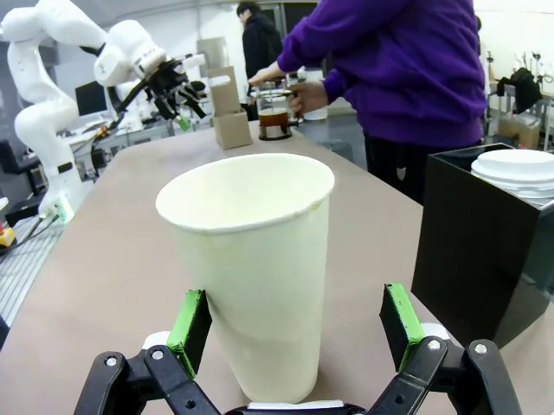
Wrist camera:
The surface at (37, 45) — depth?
around 67.8 centimeters
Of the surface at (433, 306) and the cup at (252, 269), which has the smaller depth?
the cup at (252, 269)
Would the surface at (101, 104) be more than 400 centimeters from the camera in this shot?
no
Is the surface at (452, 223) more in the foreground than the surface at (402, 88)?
yes
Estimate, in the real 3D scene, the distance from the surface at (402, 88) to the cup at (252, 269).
around 56.9 centimeters
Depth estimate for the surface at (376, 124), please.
around 64.7 centimeters
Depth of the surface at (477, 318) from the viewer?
around 20.0 centimeters
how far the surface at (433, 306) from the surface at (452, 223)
around 9.0 centimeters
